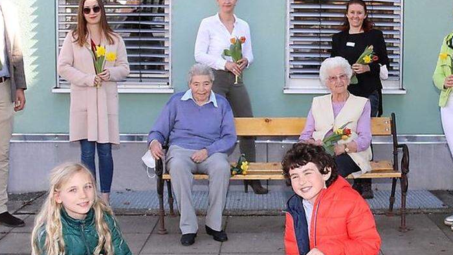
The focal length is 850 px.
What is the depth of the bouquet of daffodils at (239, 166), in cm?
707.0
